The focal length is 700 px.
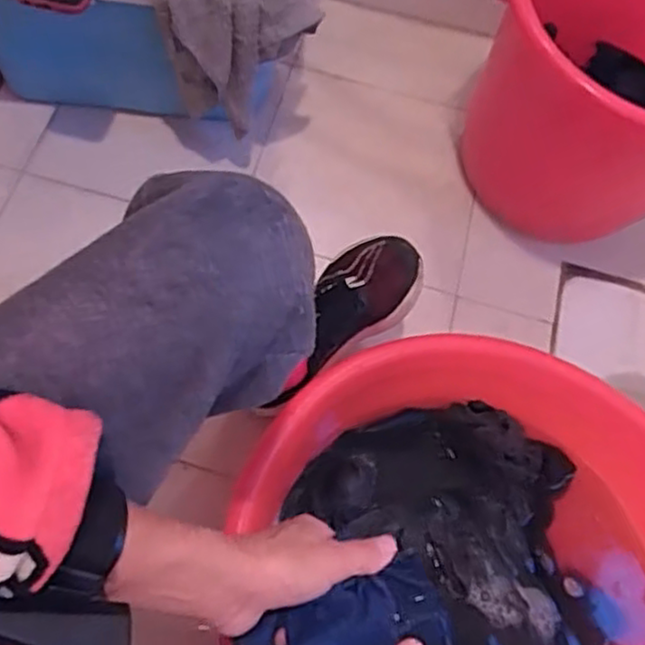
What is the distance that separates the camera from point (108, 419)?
36.9cm

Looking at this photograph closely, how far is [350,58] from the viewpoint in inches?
42.22

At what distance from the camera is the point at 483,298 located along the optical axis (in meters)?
0.95

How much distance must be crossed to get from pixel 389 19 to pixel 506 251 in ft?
1.41

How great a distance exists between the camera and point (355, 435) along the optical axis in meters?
0.80

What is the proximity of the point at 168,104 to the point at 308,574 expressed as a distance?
73.5 centimetres

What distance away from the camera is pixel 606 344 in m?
0.97

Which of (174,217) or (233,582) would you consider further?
(233,582)

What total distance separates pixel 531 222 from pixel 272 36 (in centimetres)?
41.8

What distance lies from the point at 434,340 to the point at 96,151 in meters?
0.57

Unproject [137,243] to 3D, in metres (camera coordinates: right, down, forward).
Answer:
(-0.098, -0.042, 0.356)

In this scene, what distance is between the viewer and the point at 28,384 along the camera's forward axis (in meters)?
0.35

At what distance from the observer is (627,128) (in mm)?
739

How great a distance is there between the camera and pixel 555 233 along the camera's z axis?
951mm

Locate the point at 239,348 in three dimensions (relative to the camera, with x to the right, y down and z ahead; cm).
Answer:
(-4.6, 1.3, 37.4)

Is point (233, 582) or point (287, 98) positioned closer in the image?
point (233, 582)

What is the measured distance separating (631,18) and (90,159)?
75.6 centimetres

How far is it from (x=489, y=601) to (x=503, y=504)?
92 mm

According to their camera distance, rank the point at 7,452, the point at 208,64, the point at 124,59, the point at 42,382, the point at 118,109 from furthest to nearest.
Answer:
the point at 118,109 → the point at 124,59 → the point at 208,64 → the point at 42,382 → the point at 7,452

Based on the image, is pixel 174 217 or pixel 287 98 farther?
pixel 287 98

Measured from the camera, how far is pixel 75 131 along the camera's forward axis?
983mm

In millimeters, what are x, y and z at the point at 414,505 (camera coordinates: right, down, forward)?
(90, 184, 752)

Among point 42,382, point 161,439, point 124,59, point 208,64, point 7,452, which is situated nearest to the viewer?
point 7,452
